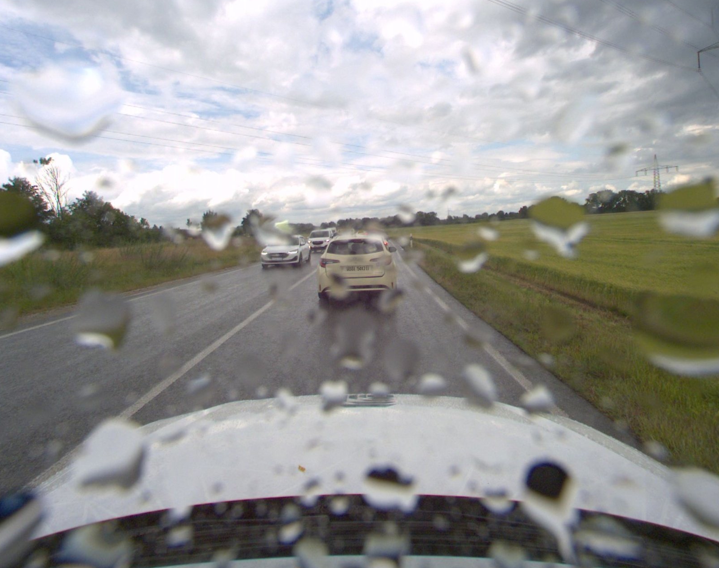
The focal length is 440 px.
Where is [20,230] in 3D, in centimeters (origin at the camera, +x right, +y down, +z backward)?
(-5525, -870, -6935)

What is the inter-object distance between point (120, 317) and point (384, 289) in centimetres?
510

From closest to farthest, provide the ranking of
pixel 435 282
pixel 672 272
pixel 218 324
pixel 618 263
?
pixel 218 324, pixel 435 282, pixel 672 272, pixel 618 263

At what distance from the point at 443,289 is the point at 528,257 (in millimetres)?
11285

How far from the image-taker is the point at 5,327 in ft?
25.5

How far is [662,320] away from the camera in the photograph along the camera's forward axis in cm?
931

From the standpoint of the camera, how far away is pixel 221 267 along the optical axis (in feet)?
69.7

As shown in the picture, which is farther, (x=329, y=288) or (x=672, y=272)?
(x=672, y=272)

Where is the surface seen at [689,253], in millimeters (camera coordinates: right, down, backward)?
(15088, -1449, -20247)

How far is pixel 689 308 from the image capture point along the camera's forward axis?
8308 millimetres

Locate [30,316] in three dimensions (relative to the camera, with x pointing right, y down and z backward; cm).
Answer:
(-671, 63, -893)

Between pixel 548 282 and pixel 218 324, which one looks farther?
pixel 548 282

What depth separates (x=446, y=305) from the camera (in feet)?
28.5

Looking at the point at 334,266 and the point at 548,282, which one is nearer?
the point at 334,266

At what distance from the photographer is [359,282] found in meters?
8.88

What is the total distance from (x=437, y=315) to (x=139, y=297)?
7.63 meters

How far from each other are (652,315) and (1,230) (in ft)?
251

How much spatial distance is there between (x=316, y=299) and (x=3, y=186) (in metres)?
88.8

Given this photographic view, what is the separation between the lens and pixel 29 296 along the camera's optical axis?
40.2 feet

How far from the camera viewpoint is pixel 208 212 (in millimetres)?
74448

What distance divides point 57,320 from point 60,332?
139cm

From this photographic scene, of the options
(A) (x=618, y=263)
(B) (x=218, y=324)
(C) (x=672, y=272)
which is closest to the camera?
(B) (x=218, y=324)

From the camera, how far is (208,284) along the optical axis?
13.6m
